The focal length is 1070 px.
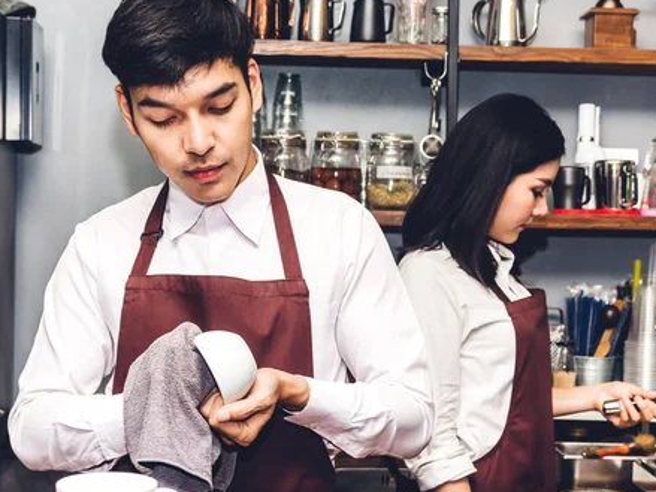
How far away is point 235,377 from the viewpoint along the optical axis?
133 centimetres

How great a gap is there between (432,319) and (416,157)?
139 centimetres

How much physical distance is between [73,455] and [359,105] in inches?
82.1

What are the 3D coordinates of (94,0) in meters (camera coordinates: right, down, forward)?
(-0.73, -0.77, 3.40)

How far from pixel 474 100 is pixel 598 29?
46 cm

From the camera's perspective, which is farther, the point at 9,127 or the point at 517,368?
the point at 9,127

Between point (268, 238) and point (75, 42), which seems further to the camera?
point (75, 42)

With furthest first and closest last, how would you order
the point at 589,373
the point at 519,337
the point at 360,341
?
the point at 589,373
the point at 519,337
the point at 360,341

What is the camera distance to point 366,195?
3.13 m

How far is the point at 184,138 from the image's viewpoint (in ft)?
5.18

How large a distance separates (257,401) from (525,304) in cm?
93

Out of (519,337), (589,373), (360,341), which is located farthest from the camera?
(589,373)

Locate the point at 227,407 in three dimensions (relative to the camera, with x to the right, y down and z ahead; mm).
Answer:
(-126, 203, 1348)

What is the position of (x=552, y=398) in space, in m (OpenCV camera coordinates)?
(0.47, 0.32, 2.21)

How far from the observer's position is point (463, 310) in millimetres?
2080

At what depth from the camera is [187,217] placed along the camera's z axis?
1.78 m

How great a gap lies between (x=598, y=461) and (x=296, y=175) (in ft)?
3.81

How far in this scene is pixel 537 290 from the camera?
2.26m

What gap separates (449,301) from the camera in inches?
81.0

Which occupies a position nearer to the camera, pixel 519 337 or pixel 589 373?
pixel 519 337

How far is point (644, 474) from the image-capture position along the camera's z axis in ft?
8.31

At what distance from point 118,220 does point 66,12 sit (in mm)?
1794

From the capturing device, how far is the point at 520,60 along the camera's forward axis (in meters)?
3.08
